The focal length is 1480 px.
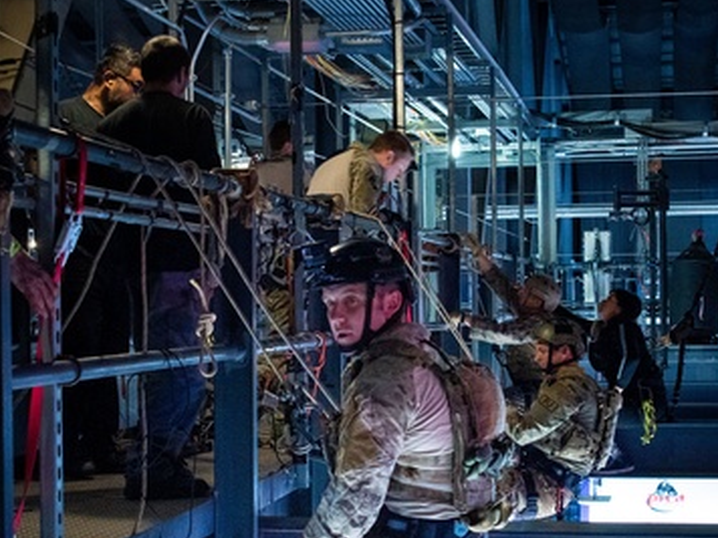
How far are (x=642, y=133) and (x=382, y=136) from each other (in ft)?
24.4

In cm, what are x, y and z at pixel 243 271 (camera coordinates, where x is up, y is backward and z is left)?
(-1, -499, 39)

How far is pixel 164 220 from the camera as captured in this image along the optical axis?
4.51 metres

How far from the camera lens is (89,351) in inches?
210

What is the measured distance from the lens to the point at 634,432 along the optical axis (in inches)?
418

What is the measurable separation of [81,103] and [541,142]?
1064cm

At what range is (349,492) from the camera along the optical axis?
15.2 feet

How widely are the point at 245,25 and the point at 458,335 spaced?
2.63 m

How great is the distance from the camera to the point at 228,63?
8.51 meters

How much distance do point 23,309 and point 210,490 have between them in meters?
1.75

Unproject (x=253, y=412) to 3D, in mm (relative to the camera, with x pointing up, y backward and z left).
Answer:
(-497, -5081, 368)

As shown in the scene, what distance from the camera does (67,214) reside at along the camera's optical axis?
3.52 metres

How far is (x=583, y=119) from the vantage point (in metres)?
14.2

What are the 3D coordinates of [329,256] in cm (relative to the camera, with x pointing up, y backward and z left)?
(4, -504, 10)

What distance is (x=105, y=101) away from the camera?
20.5 ft

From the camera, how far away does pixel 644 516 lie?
11.1 m

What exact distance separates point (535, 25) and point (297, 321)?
17015 millimetres

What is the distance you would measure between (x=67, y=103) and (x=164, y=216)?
1271 millimetres
